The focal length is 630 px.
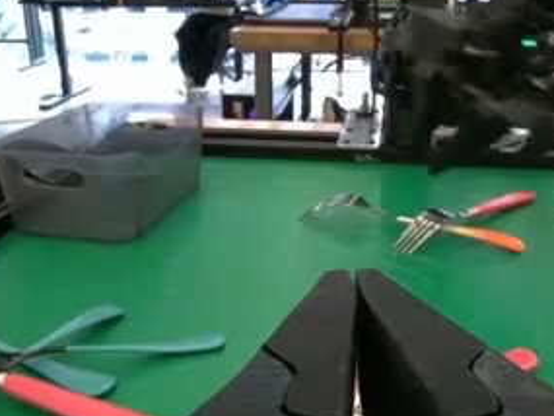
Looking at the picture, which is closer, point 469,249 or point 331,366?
point 331,366

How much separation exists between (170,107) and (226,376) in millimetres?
414

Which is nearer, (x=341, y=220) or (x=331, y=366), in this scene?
(x=331, y=366)

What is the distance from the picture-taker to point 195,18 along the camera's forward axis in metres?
3.745

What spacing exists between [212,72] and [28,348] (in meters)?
3.461

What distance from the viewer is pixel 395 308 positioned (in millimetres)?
88

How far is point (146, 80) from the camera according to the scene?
429.1cm

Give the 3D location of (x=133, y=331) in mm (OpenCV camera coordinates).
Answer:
(-96, 82, 427)

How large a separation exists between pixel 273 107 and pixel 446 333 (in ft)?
7.063

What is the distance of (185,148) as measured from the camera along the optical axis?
635mm

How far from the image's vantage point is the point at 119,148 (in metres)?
0.709

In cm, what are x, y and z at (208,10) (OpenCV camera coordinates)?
(-40.0, -117.0, 370.7)

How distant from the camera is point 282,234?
22.33 inches

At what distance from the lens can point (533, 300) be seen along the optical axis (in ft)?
1.476

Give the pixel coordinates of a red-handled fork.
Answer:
[518,358]

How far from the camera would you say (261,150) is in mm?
779

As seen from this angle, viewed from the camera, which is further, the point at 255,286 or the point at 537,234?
the point at 537,234

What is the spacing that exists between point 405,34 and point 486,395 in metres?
0.531
